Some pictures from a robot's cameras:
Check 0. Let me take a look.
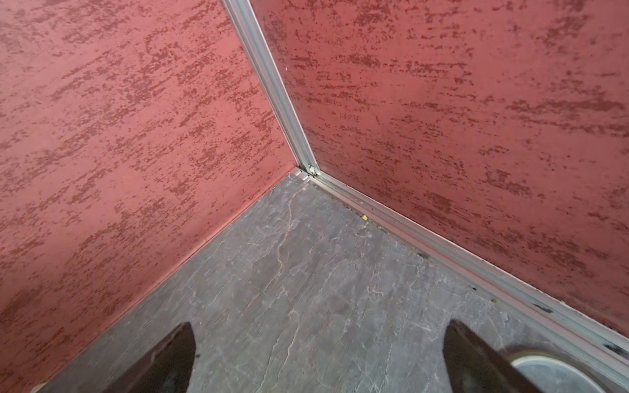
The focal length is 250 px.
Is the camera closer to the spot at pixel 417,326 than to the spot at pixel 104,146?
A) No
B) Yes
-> B
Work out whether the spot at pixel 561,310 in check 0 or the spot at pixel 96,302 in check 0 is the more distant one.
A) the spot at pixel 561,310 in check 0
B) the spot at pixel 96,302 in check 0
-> B
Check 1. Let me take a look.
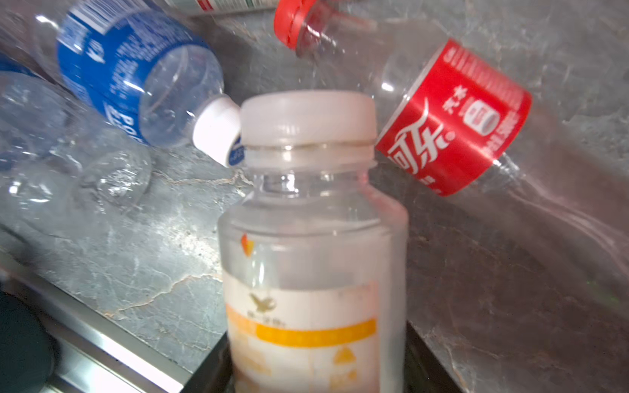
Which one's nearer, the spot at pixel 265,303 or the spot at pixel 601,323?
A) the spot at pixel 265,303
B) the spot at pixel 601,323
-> A
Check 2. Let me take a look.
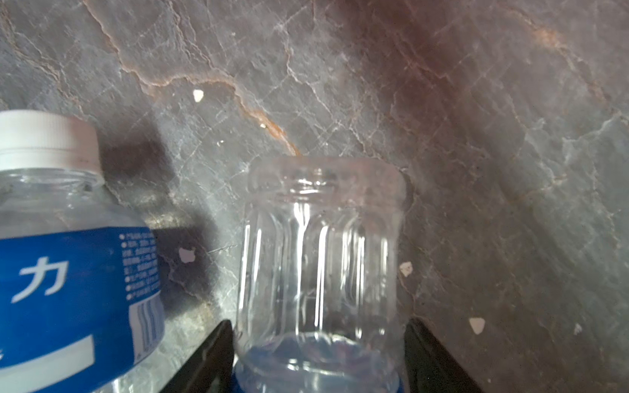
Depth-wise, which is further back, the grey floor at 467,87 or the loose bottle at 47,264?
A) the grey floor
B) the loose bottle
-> A
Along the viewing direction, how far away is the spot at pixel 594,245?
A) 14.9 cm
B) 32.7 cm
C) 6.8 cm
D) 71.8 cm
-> A
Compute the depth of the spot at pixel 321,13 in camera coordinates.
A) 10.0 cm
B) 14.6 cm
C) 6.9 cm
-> B
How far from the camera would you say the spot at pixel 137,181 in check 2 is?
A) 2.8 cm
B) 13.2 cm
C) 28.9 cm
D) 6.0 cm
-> B
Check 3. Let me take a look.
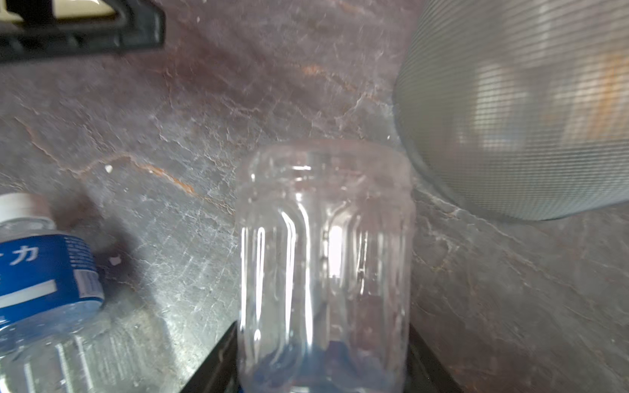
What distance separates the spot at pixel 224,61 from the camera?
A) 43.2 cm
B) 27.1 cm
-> B
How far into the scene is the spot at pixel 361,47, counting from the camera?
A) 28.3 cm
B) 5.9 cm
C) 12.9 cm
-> A
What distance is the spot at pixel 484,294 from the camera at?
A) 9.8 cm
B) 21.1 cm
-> B
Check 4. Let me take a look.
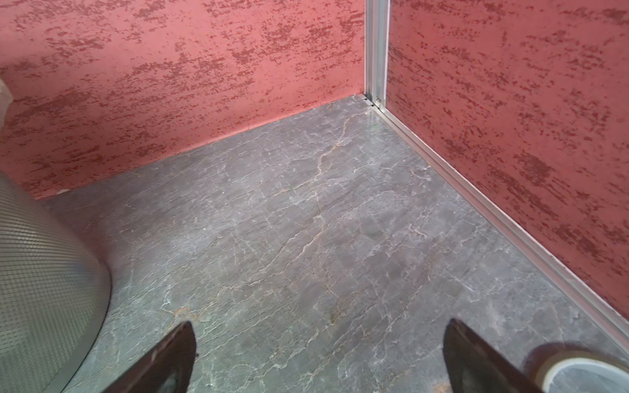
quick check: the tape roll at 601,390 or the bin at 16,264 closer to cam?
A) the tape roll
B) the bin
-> A
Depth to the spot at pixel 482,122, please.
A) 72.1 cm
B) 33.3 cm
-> B
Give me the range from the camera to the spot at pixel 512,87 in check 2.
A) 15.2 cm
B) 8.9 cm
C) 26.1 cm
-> A
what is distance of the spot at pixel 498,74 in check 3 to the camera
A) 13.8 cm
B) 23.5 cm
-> A
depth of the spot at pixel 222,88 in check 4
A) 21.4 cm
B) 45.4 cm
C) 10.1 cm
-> B
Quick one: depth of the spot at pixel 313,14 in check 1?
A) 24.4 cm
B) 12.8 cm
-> B
